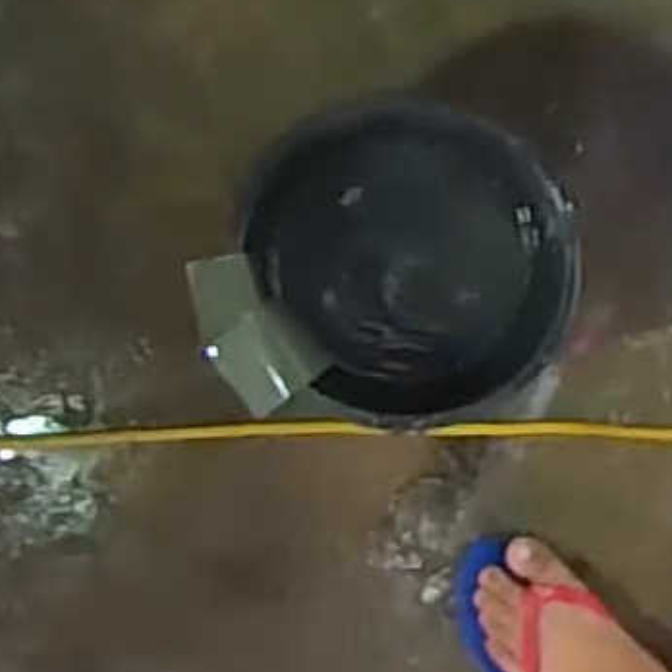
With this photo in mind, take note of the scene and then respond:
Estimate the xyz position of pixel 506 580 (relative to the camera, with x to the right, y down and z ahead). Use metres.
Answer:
(0.160, 0.228, 1.240)

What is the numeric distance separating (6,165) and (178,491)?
13.25 inches

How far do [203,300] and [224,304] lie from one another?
0.84 inches

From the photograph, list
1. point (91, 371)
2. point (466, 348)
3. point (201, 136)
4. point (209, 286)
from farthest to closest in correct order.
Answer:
point (201, 136)
point (91, 371)
point (466, 348)
point (209, 286)

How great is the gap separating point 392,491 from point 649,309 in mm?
298

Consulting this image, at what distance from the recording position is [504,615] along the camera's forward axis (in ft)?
4.062

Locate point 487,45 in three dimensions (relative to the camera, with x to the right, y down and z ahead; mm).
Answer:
(133, -256, 1154)

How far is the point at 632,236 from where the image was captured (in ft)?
4.056

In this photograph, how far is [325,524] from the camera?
125.6 cm

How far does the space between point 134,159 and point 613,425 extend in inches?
21.78

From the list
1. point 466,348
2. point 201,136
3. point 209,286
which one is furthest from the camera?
point 201,136

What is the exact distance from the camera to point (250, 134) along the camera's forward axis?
1498 millimetres

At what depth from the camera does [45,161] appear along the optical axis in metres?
1.286

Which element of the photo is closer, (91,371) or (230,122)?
(91,371)

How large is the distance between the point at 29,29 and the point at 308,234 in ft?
1.152

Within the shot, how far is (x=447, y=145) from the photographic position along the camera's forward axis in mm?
1111

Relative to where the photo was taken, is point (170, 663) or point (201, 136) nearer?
point (170, 663)

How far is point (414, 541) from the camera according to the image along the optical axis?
1.245 meters

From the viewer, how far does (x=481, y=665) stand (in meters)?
1.237

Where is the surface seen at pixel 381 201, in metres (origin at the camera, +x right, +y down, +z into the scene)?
(0.038, -0.113, 1.114)

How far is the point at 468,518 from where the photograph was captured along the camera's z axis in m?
1.232

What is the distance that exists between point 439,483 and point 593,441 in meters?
0.152

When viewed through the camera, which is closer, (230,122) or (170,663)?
(170,663)
